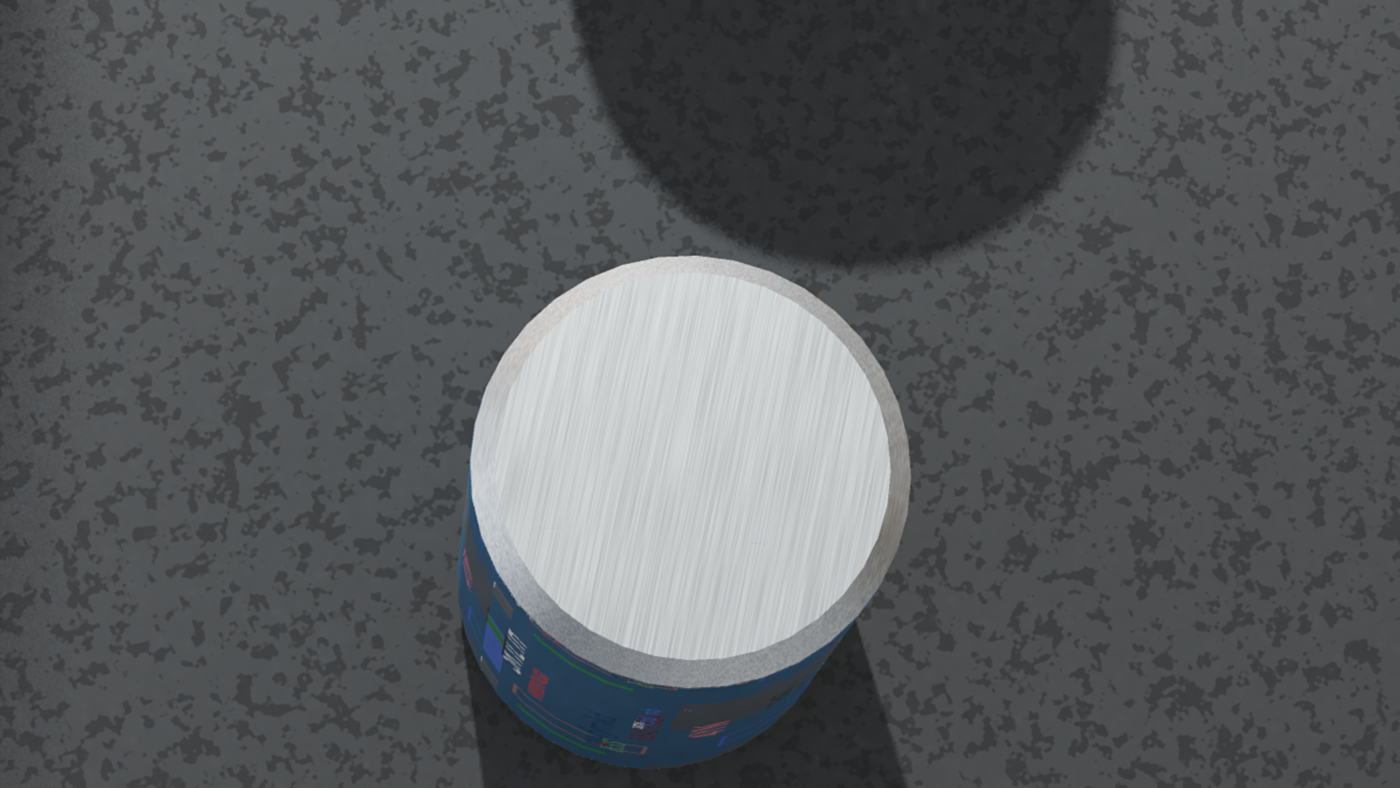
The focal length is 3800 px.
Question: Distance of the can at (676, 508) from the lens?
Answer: The depth is 63.0 cm.

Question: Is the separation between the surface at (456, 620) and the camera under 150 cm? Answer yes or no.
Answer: Yes

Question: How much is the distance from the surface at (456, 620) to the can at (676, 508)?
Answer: They're about 11.5 cm apart.

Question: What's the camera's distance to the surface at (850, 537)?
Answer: It's about 63.1 cm away.

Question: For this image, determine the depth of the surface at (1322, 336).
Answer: Somewhere near 76.2 cm.

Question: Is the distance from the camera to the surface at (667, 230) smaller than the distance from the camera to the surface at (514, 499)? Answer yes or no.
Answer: No

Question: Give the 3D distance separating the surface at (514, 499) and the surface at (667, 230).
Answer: Around 13.9 cm, point to point.

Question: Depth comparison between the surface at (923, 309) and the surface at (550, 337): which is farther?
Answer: I'd go with the surface at (923, 309).

